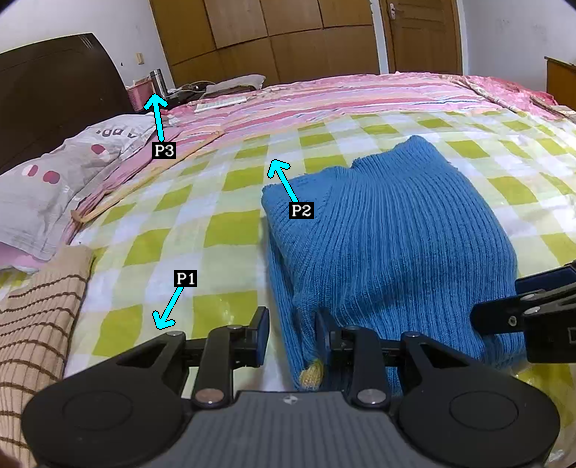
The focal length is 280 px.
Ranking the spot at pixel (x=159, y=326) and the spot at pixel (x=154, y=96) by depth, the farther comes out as the spot at pixel (x=154, y=96).
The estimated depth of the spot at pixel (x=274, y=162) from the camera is 15.7 inches.
